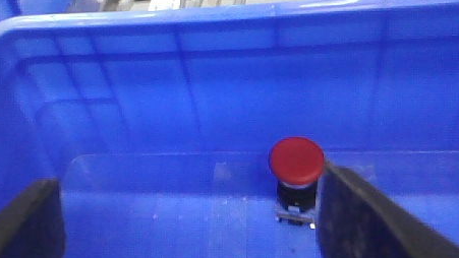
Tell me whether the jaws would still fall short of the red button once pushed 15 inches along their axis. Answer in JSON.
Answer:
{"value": false}
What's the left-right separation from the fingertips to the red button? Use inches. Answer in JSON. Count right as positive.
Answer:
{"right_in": 3.0}
